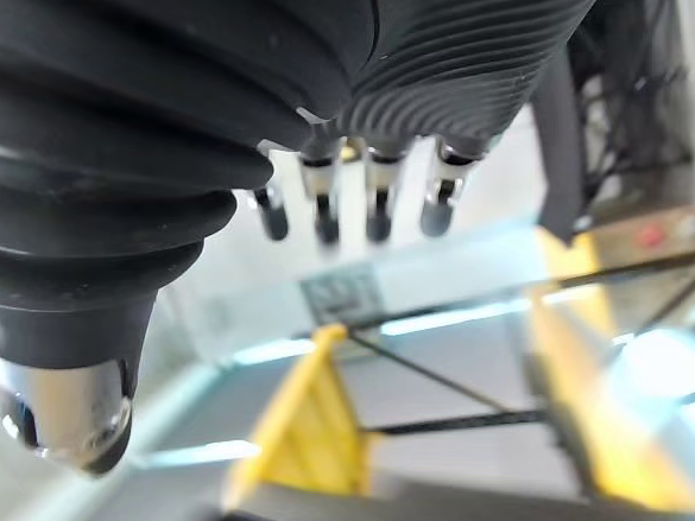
Prompt: How far do you reckon pixel x=7, y=342 is from pixel x=197, y=94 in cm? Roughly is fine. Write numbers in words.
Response: five centimetres

Prompt: Guess how far pixel x=490, y=108 is from the lens. I need it in cm. Roughly is fine. Write numbers in words.
Response: nine centimetres

Prompt: How far from the camera would you say pixel x=87, y=331 is in cm? Roughly is fine. Write numbers in words.
Response: six centimetres

Prompt: Is pixel x=86, y=6 farther from the camera than pixel x=7, y=342, or is it the other way around?
Response: pixel x=7, y=342

Prompt: Say which is nearer to the lens: pixel x=551, y=50 or pixel x=482, y=141.
Response: pixel x=551, y=50

